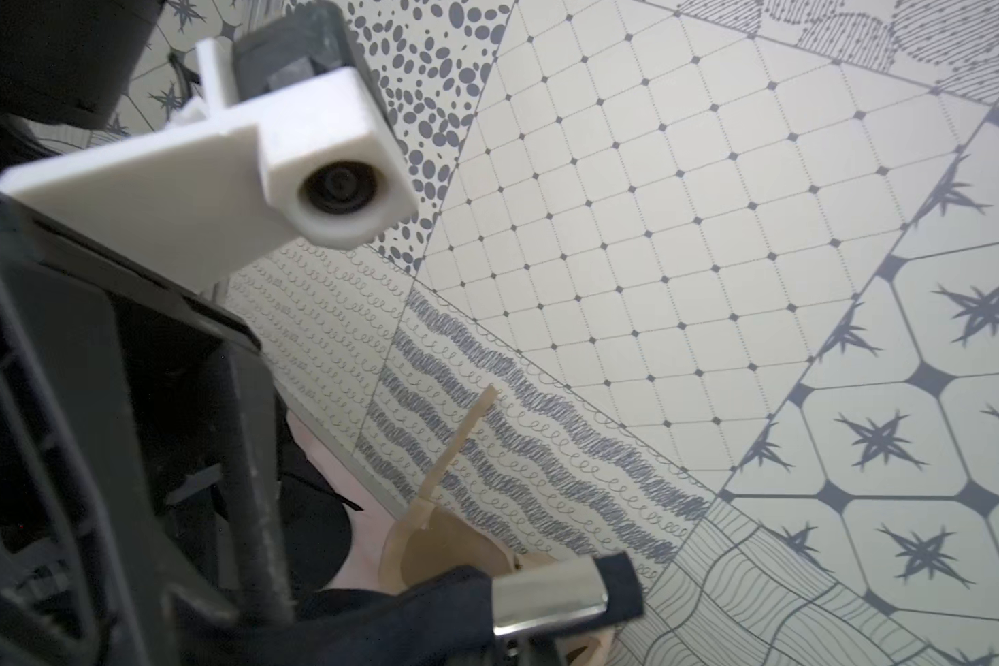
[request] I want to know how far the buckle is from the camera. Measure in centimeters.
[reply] 7.5 centimeters
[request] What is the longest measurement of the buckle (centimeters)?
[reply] 1.9 centimeters
